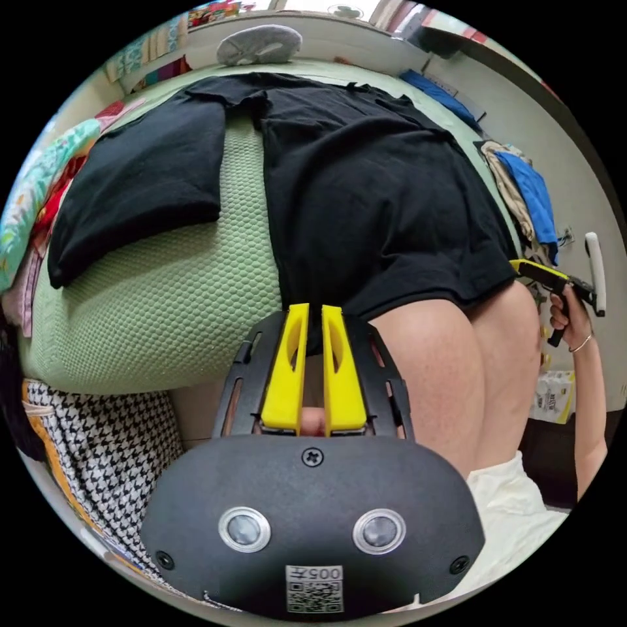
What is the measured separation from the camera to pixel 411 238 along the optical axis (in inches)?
7.76

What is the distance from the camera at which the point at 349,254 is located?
7.29 inches

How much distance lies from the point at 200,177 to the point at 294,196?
0.11 metres

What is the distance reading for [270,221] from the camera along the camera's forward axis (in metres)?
0.18

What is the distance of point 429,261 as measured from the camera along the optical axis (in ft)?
0.64

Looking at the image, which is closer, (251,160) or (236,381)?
(236,381)

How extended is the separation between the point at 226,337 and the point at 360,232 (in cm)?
18.4

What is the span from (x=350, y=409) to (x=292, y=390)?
2.5 cm

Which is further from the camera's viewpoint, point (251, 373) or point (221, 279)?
point (221, 279)

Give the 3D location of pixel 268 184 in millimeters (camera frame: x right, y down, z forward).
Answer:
(-56, -157, 176)

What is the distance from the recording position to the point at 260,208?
0.18 meters

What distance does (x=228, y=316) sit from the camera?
0.574ft

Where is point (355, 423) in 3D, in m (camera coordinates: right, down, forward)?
(0.015, 0.040, 0.063)

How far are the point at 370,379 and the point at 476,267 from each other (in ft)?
0.90

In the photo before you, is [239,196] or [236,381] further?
[239,196]

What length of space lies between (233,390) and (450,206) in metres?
0.37

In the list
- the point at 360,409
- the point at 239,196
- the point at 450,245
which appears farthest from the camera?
the point at 450,245

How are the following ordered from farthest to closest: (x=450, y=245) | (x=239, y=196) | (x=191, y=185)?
(x=450, y=245)
(x=239, y=196)
(x=191, y=185)

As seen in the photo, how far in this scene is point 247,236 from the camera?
7.02 inches

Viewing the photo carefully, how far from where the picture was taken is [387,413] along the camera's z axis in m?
0.07

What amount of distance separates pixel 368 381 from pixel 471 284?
0.796ft

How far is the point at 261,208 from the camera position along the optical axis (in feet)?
0.59

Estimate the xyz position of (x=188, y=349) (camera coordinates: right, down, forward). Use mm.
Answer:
(-138, 33, 168)
